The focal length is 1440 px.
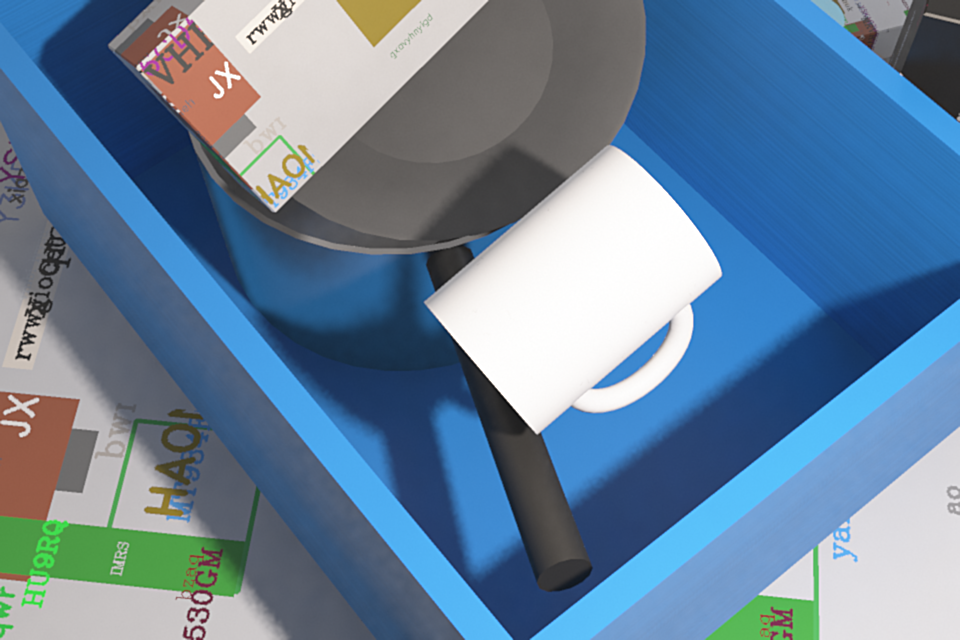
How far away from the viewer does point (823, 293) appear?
29.20 inches

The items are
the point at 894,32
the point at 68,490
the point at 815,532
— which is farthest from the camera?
the point at 894,32

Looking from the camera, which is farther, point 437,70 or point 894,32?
point 894,32

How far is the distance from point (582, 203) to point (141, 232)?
0.180 meters

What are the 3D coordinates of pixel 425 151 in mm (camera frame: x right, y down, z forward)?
(-25, -78, 666)

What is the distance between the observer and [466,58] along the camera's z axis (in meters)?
0.674

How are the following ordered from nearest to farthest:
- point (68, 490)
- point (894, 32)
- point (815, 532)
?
point (815, 532) < point (68, 490) < point (894, 32)

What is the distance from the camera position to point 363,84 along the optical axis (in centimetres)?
62.4

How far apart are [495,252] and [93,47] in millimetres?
278

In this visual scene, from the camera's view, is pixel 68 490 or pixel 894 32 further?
pixel 894 32

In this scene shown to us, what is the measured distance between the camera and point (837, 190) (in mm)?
680

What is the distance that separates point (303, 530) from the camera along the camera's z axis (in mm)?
659

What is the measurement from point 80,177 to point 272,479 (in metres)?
0.158

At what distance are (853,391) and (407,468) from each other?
24.6 centimetres

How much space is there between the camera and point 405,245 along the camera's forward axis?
0.766m

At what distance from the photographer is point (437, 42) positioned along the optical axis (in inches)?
24.97

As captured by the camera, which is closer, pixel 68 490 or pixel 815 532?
pixel 815 532

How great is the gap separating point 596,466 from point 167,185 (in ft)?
0.934

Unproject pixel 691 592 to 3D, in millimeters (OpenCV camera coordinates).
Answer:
(82, 106, 557)

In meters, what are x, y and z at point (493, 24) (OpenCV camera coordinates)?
(0.006, -0.139, 0.677)

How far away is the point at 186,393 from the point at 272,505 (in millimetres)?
75

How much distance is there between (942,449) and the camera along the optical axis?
715 mm

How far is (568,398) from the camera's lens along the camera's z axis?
0.535 metres
